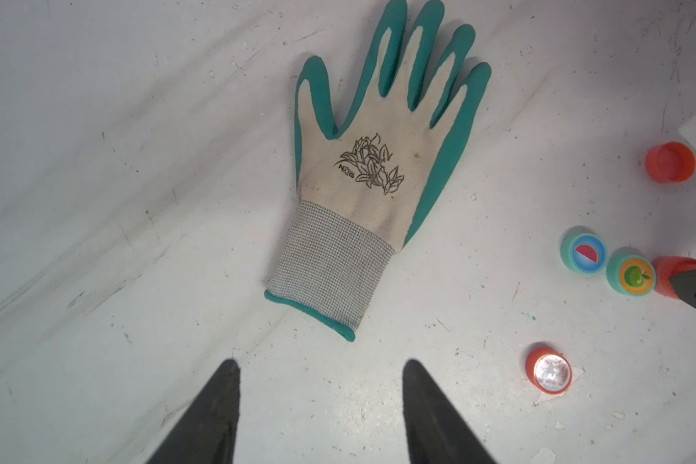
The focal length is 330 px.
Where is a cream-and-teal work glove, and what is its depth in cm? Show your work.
Pixel: (375, 158)
Endpoints: (283, 302), (438, 1)
Apparent size = √((438 - 283)² + (302 - 1)²) = 339 px
Physical size ≈ 22.4 cm
Depth = focal length · physical size / apparent size = 330 · 22.4 / 339 = 21.8 cm
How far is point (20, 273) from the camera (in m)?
0.255
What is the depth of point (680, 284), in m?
0.203
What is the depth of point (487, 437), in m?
0.225
